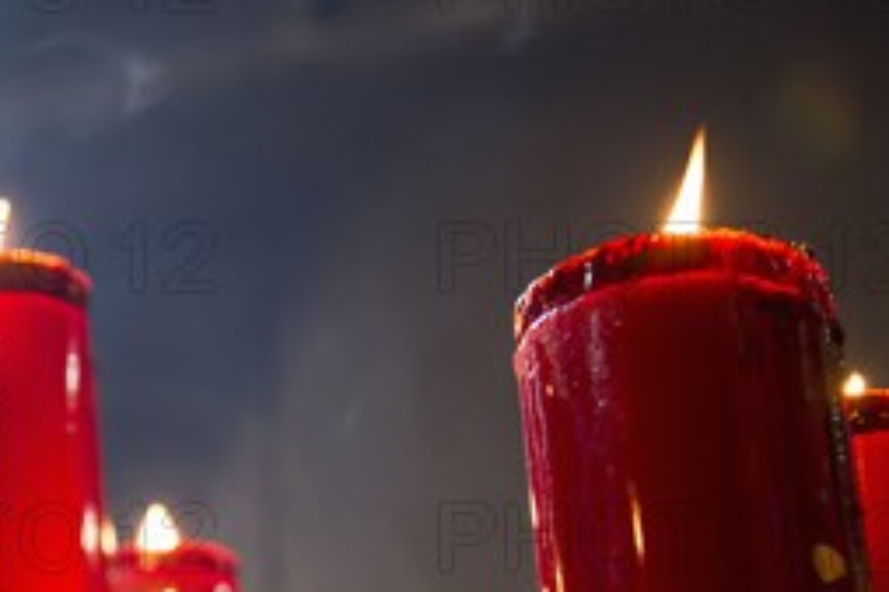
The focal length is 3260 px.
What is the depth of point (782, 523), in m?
0.81
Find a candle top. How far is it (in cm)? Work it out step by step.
Location: (680, 260)
Edge pixels: (519, 296), (817, 264)
Span in the image = √((817 − 519)² + (296 − 264)²) = 300 px
Actual span ≈ 7.6 cm
Distance from the camera = focal length × actual span ÷ span in the image = 3260 × 7.6 ÷ 300 = 82.6 cm
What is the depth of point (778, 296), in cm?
82.5
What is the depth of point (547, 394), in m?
0.84
